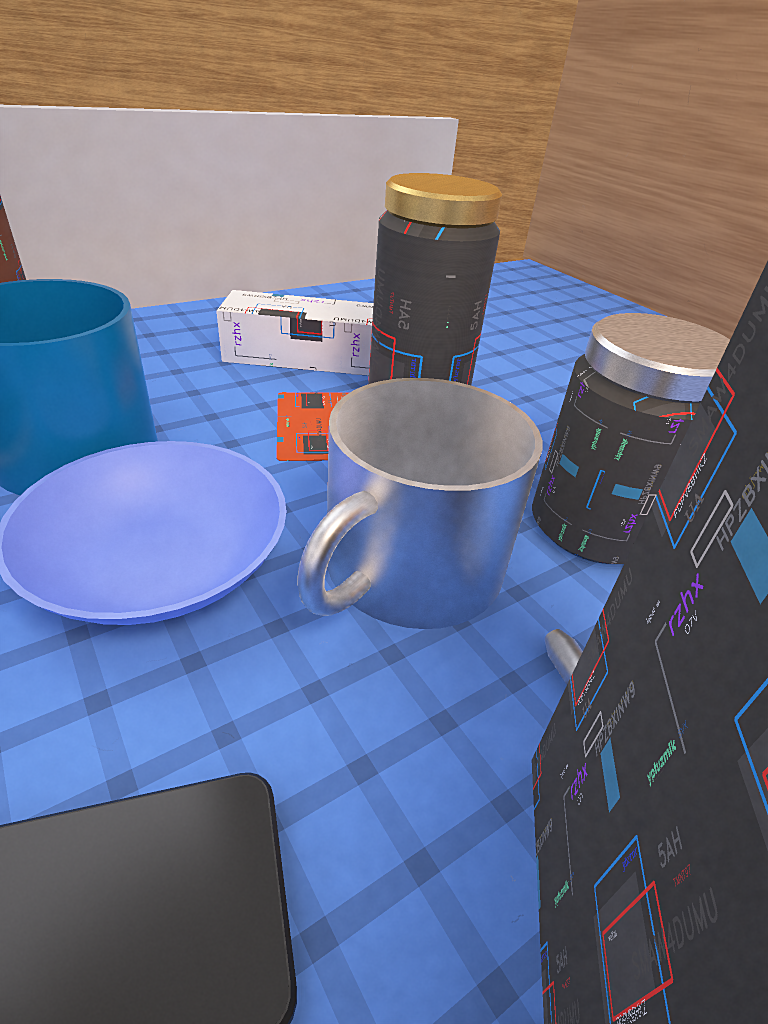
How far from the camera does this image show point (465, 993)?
158 millimetres

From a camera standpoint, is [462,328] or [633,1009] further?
[462,328]

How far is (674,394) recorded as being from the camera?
0.23 metres

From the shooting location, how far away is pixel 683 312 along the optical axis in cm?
59.0

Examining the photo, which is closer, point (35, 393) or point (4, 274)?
point (35, 393)

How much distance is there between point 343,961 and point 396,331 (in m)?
0.29

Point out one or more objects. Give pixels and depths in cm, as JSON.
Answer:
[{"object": "bowl", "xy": [141, 532], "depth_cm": 28.5}, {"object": "jar", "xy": [432, 276], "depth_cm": 30.7}]

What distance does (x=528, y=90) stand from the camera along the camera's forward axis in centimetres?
221.6

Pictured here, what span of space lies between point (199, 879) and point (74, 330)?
11.76 inches

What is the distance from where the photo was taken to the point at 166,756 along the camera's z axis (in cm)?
20.3

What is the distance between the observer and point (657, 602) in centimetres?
12.5

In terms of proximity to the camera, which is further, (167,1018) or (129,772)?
(129,772)

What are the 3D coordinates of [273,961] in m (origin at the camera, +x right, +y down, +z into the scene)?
(-0.030, 0.120, 0.154)

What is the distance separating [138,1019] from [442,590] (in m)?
0.16

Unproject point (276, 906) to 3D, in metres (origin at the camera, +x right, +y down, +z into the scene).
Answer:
(-0.031, 0.112, 0.164)

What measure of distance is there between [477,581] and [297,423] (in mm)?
189

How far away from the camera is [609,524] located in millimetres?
276

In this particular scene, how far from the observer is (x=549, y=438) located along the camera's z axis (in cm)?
39.3
